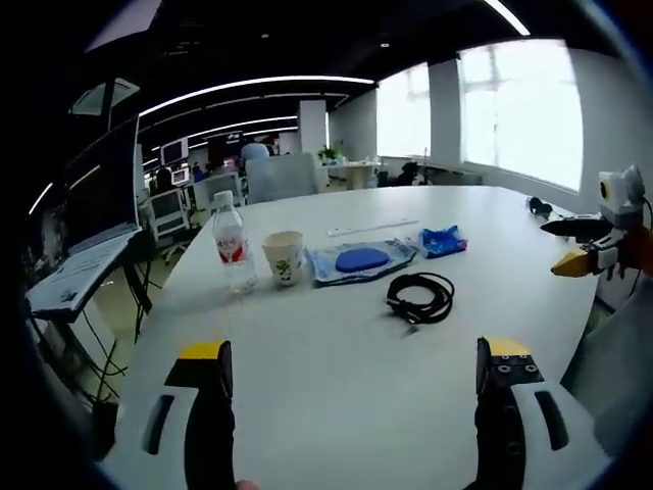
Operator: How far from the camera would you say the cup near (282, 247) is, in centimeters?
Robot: roughly 33.4 centimeters
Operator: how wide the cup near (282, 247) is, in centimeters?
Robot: roughly 5.9 centimeters
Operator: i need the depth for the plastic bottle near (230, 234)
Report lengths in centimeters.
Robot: roughly 30.8 centimeters
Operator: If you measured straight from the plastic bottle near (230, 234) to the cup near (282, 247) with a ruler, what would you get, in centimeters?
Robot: roughly 9.0 centimeters
